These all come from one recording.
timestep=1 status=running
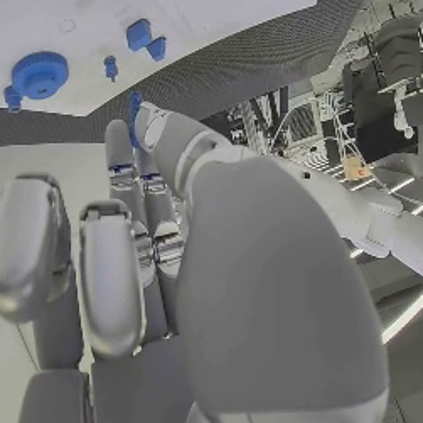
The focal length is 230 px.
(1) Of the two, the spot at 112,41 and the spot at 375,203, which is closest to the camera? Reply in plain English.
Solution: The spot at 112,41, it seems.
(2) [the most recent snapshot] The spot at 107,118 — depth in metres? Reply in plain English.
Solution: About 0.392 m.
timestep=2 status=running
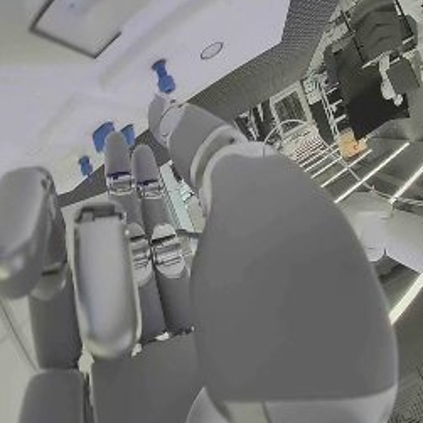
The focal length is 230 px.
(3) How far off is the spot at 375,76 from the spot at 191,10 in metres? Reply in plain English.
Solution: Straight line: 2.974 m.
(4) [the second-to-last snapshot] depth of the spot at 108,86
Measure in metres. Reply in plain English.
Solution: Depth: 0.273 m.
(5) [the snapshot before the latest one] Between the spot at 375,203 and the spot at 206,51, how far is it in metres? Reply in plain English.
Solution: About 0.386 m.
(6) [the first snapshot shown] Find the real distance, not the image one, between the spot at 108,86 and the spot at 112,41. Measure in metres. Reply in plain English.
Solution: That's roughly 0.093 m.
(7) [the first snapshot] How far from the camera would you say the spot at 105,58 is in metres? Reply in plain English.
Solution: Close to 0.209 m.
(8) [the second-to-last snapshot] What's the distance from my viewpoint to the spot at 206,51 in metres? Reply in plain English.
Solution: Somewhere near 0.291 m.
